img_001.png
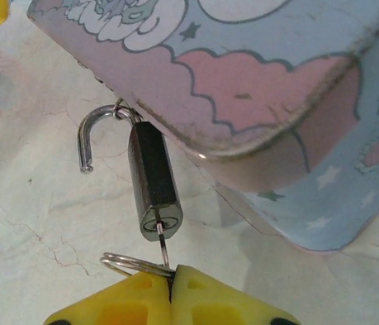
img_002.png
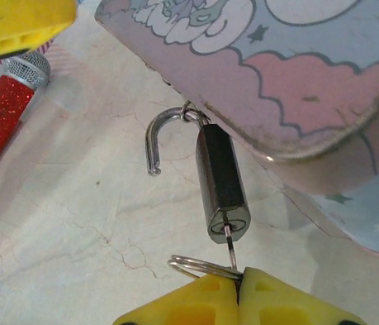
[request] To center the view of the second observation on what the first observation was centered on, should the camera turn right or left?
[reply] right
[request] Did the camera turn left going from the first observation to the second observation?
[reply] yes
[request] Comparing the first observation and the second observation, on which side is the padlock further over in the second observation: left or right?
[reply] right
